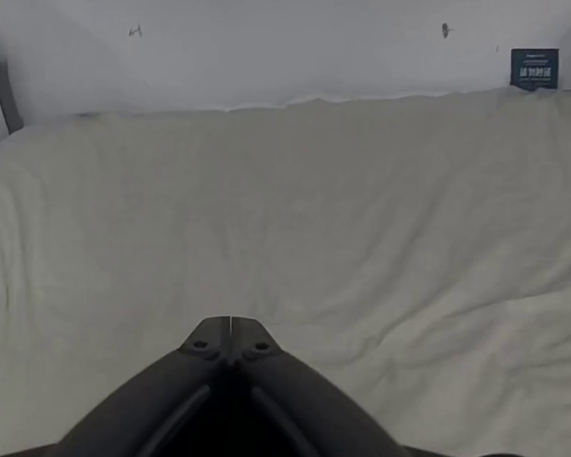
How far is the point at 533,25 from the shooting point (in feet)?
3.230

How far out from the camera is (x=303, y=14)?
41.58 inches

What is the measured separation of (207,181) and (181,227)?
0.149m

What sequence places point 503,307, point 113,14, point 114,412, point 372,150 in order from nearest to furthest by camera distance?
point 114,412 < point 503,307 < point 372,150 < point 113,14

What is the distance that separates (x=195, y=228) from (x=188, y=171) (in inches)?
8.18

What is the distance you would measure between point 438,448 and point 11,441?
380 millimetres

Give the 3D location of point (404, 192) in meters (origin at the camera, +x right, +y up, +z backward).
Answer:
(0.188, 0.052, -0.621)

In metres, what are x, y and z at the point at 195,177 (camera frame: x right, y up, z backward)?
(-0.166, 0.093, -0.730)

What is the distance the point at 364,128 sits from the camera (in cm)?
86.1

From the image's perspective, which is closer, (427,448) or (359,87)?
(427,448)

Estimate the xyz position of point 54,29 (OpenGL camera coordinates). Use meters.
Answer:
(-0.823, 0.687, -1.141)

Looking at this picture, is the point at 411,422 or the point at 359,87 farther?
the point at 359,87

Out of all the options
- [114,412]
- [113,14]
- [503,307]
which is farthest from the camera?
[113,14]

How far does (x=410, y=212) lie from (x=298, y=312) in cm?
24.1

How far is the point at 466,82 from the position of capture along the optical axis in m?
1.110

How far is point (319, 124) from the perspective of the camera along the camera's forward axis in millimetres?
919

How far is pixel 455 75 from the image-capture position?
1.103 m

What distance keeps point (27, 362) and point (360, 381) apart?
1.153 ft

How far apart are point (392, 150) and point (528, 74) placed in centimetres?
72.0

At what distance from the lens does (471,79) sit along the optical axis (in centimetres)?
110.2

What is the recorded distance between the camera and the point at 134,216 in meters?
0.626

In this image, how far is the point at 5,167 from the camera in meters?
0.846
